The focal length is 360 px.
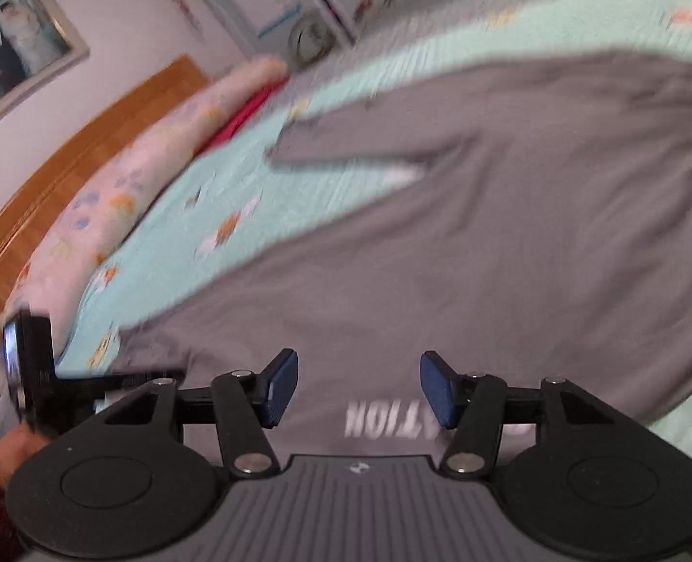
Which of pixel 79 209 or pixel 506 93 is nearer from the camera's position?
pixel 506 93

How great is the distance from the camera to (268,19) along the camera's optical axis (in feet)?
6.93

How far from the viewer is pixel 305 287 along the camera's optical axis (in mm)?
306

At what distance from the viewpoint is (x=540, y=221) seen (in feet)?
0.65

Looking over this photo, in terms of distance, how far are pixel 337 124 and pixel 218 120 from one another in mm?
991

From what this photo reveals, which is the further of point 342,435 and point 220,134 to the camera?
point 220,134

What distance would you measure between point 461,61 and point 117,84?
1.88m

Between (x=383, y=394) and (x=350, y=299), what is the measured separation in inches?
3.40

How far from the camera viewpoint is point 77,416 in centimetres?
24.5

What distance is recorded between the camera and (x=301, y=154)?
0.56m

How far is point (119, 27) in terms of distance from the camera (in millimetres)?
1413

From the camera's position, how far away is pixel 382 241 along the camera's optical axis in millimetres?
287

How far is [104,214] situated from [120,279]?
0.26 m

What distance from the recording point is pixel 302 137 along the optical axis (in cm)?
62.6

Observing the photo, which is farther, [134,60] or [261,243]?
[134,60]

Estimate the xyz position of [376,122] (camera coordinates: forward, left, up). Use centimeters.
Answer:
(49.0, -4.3, 23.4)

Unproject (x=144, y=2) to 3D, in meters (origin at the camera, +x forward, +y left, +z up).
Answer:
(1.532, 1.368, 1.814)
